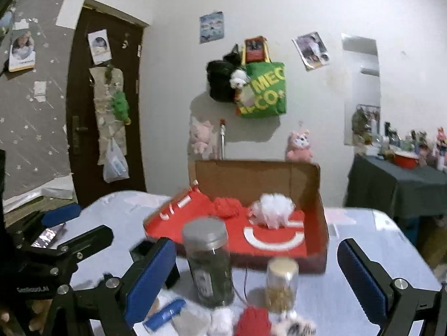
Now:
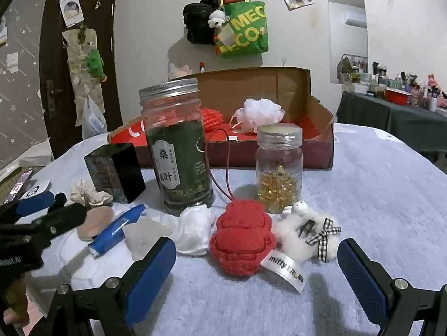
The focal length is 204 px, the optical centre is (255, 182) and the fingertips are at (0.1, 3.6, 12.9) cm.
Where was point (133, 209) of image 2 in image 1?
[176, 302]
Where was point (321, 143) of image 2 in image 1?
[316, 260]
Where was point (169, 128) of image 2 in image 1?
[206, 262]
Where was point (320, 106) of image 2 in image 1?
[323, 216]
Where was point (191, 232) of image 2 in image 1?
[221, 329]
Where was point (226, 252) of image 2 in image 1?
out of view
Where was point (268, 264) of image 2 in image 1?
out of view
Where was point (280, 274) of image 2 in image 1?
out of view
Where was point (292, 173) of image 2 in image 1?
[290, 287]
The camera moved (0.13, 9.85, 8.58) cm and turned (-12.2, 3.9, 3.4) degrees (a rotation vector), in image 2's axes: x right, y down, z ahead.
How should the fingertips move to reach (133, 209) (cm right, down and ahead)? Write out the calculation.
Same point in image 1: (176, 302)
Lens distortion: too large to triangulate
Estimated depth ~ 17.5 cm
Right of the camera ~ -12.0 cm
Down from the camera ~ 2.7 cm
From the fingertips = (right, down, depth) - fingertips = (-12.0, 2.7, 17.5) - (0.1, 3.6, 12.9) = (-12.1, -0.9, 4.6) cm
If I closed now, would that point be between the fingertips? no
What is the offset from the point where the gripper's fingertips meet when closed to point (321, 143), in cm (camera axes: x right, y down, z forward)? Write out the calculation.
Same point in image 1: (316, 260)
Lens distortion: too large to triangulate
Estimated depth ~ 23.9 cm
Right of the camera ~ 8.2 cm
Down from the camera ~ -4.8 cm
From the fingertips = (right, down, depth) - fingertips = (8.2, -4.8, 23.9) - (0.1, 3.6, 12.9) = (8.1, -8.4, 11.0) cm
If I closed now, would that point be between the fingertips? no
